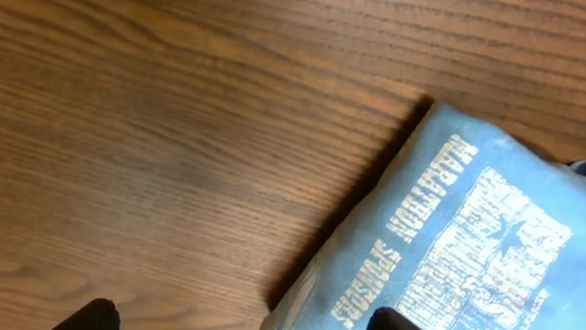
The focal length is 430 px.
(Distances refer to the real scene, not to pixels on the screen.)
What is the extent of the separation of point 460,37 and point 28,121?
202 millimetres

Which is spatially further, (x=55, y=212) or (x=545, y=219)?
(x=55, y=212)

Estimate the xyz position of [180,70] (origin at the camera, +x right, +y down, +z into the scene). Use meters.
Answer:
(-0.051, -0.042, 0.191)

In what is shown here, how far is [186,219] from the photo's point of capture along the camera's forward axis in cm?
22.5

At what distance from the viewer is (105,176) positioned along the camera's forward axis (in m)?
0.211

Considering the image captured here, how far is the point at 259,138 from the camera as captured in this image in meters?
0.208

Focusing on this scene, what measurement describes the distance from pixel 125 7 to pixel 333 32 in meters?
0.090

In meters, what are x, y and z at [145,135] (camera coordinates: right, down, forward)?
(-0.072, -0.014, 0.203)

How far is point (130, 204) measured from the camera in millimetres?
219

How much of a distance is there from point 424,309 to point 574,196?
77mm

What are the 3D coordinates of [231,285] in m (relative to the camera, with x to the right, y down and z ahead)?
(-0.036, 0.070, 0.246)

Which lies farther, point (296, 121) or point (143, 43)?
point (296, 121)

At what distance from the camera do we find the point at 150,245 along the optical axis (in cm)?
23.1

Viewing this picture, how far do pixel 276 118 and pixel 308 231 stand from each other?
6.6 centimetres

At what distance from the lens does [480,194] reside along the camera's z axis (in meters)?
0.188

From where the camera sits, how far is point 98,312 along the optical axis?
0.081 meters

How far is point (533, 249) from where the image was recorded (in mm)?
195

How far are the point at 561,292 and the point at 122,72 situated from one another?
21.7 cm

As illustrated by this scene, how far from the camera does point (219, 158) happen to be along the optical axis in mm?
211

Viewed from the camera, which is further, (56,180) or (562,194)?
(56,180)

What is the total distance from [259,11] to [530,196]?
137mm
